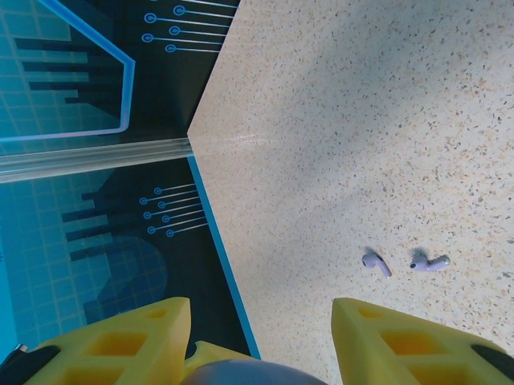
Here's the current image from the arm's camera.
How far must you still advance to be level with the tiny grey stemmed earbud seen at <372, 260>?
About 19.7 centimeters
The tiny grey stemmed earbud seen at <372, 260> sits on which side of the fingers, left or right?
Right
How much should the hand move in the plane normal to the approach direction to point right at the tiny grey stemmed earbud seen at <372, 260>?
Right by 11.7 centimeters; down by 13.4 centimeters
